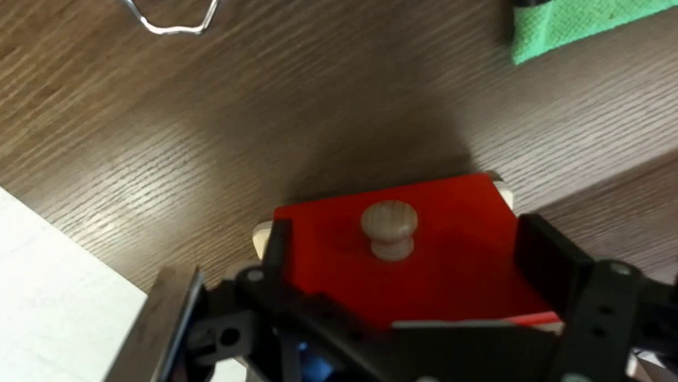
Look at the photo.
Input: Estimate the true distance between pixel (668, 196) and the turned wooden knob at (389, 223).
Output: 0.177 metres
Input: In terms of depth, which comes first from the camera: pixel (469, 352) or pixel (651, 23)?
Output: Pixel (469, 352)
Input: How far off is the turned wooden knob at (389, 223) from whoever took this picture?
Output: 0.174 metres
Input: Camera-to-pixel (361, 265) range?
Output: 0.173 metres
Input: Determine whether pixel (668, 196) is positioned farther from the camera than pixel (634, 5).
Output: Yep
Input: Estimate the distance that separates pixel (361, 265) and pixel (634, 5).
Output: 0.155 metres
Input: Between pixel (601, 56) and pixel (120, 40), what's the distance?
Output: 0.219 metres
